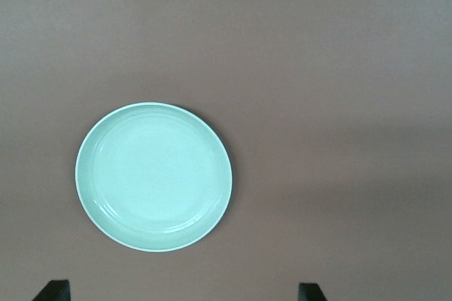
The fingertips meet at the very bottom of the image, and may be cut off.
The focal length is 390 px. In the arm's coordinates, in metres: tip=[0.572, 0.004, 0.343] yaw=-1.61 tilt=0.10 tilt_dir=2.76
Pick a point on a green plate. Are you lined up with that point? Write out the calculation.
Green plate: pixel (153, 177)
Where the gripper would land: (211, 143)
Gap right in the picture ≈ -0.077 m
Gap up in the picture ≈ -0.048 m
Picture right, in the arm's axes = (cos(yaw), sin(yaw)) = (cos(-1.61), sin(-1.61)) = (-0.039, -0.999)
Picture up, in the arm's axes = (-sin(yaw), cos(yaw)) = (0.999, -0.039)
Move = gap right * picture right + gap up * picture up = -0.077 * (-0.039, -0.999) + (-0.048) * (0.999, -0.039) = (-0.045, 0.079) m
Goal = tip + move = (0.572, 0.004) + (-0.045, 0.079) = (0.527, 0.083) m
Distance to move = sqrt((-0.045)^2 + 0.079^2) = 0.091 m
Lined up (within 0.02 m)? 0.091 >= 0.02, so no
